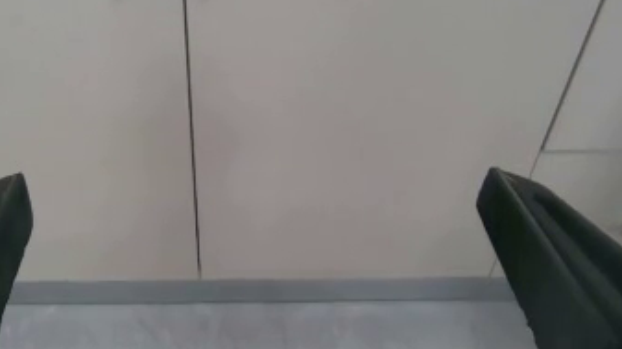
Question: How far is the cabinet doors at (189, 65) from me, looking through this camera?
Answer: 64.1 cm

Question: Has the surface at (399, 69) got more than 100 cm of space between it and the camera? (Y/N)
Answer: N

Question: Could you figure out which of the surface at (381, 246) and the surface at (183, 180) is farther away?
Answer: the surface at (381, 246)

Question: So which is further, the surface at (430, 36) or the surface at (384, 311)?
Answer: the surface at (384, 311)

